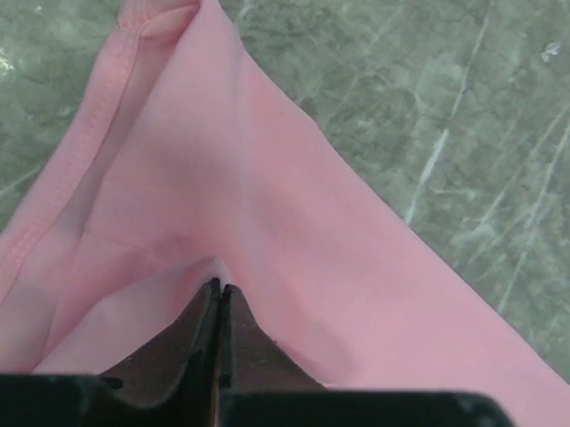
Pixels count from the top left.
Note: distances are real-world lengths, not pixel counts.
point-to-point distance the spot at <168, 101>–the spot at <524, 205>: 0.24 metres
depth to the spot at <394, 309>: 0.28 metres
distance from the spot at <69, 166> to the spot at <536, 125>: 0.27 metres
